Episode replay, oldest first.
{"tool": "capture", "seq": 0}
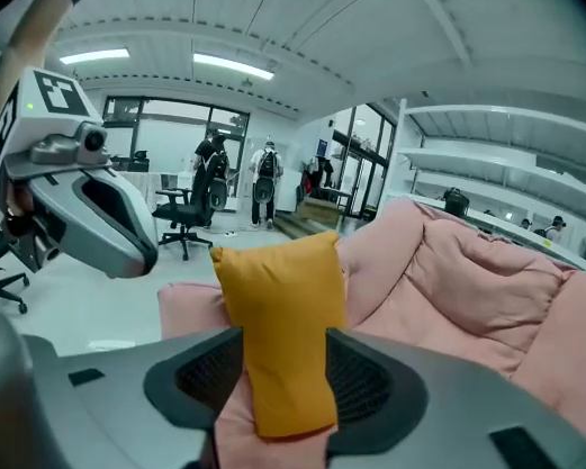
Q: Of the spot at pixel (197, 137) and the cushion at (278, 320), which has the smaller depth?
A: the cushion at (278, 320)
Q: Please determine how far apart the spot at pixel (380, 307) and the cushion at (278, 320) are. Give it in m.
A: 0.32 m
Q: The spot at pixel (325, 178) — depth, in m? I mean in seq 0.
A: 4.74 m
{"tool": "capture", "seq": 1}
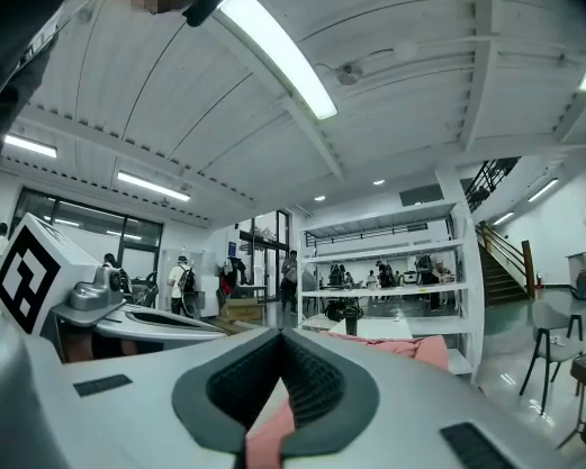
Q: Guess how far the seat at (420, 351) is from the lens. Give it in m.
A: 0.58 m
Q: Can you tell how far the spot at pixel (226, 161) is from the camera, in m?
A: 2.43 m
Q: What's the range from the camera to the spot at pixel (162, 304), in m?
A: 3.02 m
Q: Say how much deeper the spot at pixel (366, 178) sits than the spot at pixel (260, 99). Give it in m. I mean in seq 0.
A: 2.45 m
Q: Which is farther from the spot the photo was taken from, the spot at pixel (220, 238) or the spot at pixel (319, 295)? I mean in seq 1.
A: the spot at pixel (220, 238)
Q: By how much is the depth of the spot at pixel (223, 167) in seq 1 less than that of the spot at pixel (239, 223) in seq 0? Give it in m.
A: 0.81 m
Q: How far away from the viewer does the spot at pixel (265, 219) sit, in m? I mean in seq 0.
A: 3.65 m
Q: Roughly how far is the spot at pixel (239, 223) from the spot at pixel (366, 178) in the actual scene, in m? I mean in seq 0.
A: 5.05 m
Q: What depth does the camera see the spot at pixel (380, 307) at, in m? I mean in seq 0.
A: 0.38 m
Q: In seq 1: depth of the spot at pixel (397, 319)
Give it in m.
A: 1.32 m
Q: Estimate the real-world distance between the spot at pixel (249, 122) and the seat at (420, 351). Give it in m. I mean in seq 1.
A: 2.47 m
